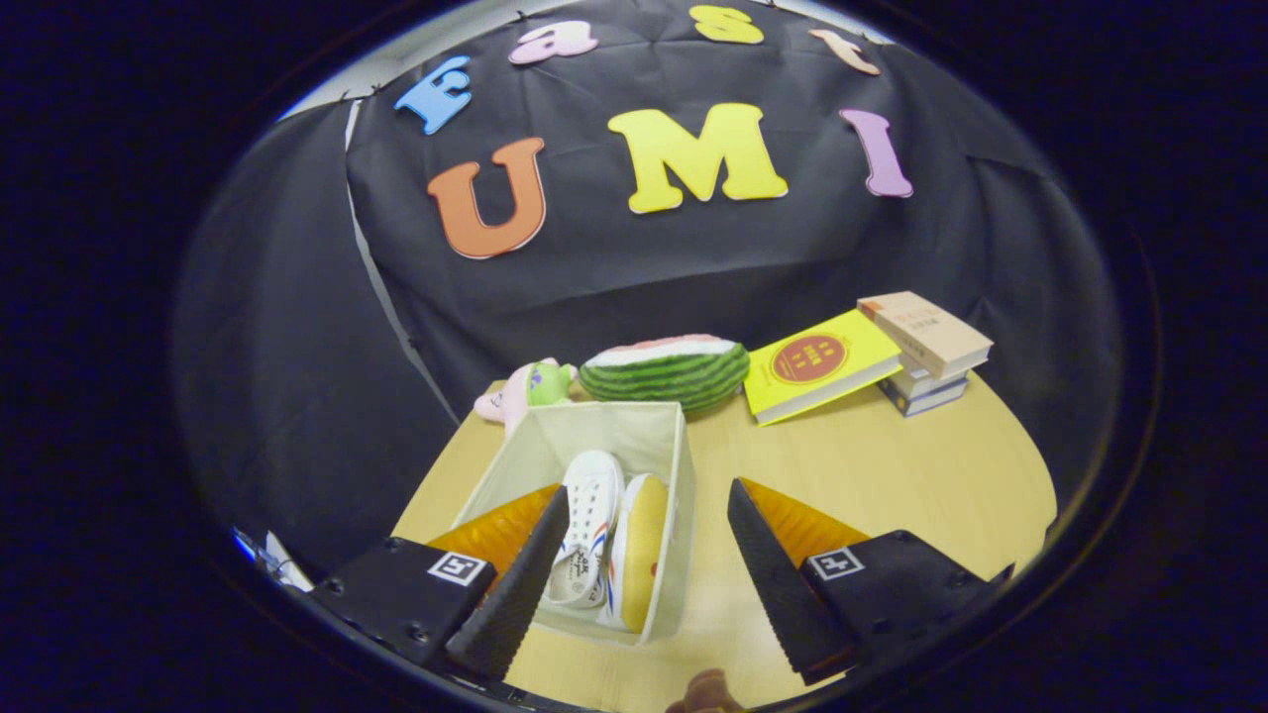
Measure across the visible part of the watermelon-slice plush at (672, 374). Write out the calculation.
Actual span ≈ 27.2 cm
Edges: (579, 374), (746, 374)
Span in the image = 746 - 579 = 167 px
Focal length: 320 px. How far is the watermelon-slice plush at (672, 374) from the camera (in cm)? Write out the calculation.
Depth = focal length × actual span / span in the image = 320 × 27.2 / 167 = 52.1 cm
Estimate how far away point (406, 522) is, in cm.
37.5
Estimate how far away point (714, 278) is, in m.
0.693
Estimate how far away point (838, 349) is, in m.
0.485
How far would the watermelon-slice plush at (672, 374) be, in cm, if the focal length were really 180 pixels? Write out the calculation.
Depth = focal length × actual span / span in the image = 180 × 27.2 / 167 = 29.3 cm
